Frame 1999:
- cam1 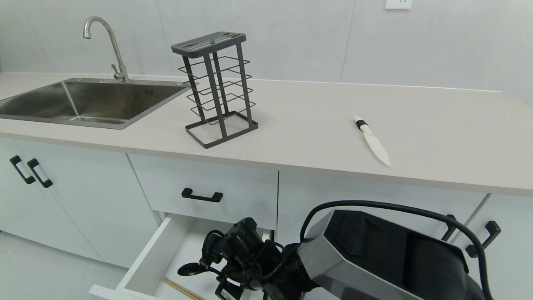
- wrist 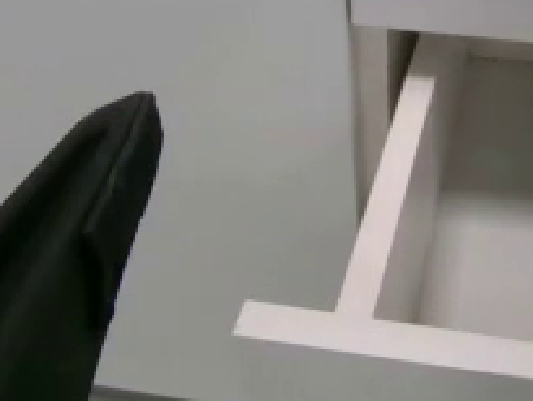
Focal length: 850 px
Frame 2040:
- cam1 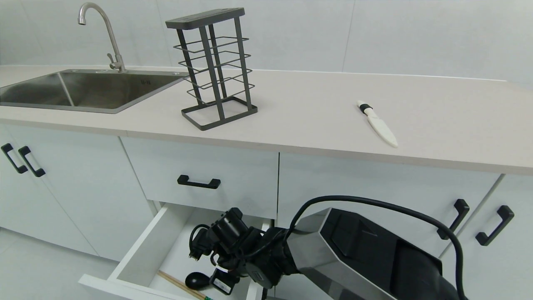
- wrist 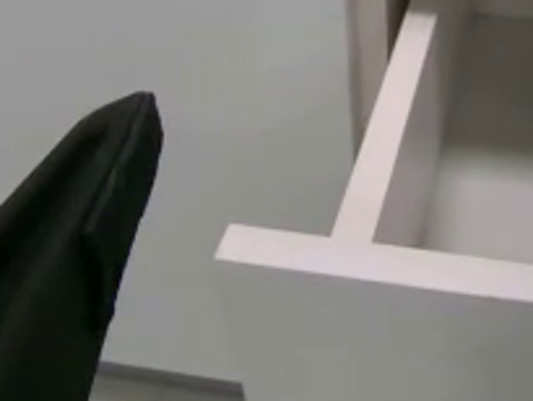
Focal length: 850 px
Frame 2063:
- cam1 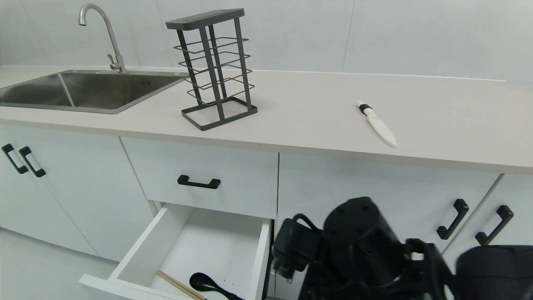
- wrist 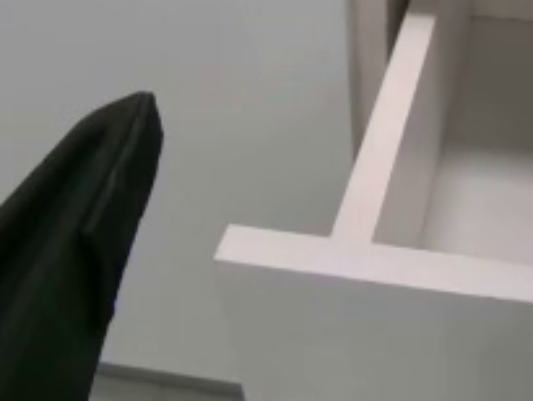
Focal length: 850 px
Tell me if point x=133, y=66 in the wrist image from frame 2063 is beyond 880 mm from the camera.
No.
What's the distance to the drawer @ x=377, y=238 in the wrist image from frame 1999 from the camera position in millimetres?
Judging by eye, the drawer @ x=377, y=238 in the wrist image from frame 1999 is 416 mm from the camera.
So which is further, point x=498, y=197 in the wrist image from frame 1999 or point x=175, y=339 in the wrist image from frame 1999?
Depth comparison of point x=498, y=197 in the wrist image from frame 1999 and point x=175, y=339 in the wrist image from frame 1999: the farther is point x=175, y=339 in the wrist image from frame 1999.
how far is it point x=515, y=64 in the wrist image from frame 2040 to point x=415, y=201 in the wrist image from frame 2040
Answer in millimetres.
Going straight from point x=515, y=64 in the wrist image from frame 2040 to point x=415, y=201 in the wrist image from frame 2040 covers 217 mm.
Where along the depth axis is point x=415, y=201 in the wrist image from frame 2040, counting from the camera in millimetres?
Looking through the camera, point x=415, y=201 in the wrist image from frame 2040 is about 472 mm away.
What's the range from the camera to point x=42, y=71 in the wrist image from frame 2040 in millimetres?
Point x=42, y=71 in the wrist image from frame 2040 sits 569 mm from the camera.
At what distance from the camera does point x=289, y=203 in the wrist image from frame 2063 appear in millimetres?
Judging by eye, point x=289, y=203 in the wrist image from frame 2063 is 583 mm from the camera.
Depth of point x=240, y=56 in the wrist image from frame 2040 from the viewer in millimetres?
Relative to the camera, point x=240, y=56 in the wrist image from frame 2040 sits at a depth of 513 mm.
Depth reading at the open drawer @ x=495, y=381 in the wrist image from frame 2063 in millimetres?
The depth of the open drawer @ x=495, y=381 in the wrist image from frame 2063 is 313 mm.
